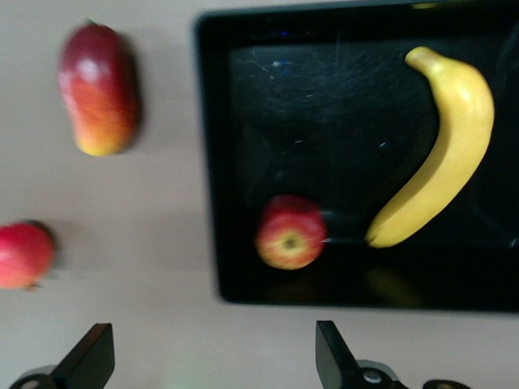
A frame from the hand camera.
If the jaws kept going straight ahead, would they pass within 40mm of the apple at (291, 230)?
no
in the cam frame, jaws up or down toward the banana at (459, 87)
Reply in plain English.
Up from the camera's view.
Checking alignment with the banana at (459, 87): does the arm go left or right? Reply in plain English.
Should be right.
Sideways, where's the small red fruit at (11, 255) compared to the fingertips in mm? Reply in plain English.
245mm to the left, more or less.
How far past the fingertips, in the pointing direction, is the banana at (459, 87) in mm? Reply in plain English.
Still 134mm.
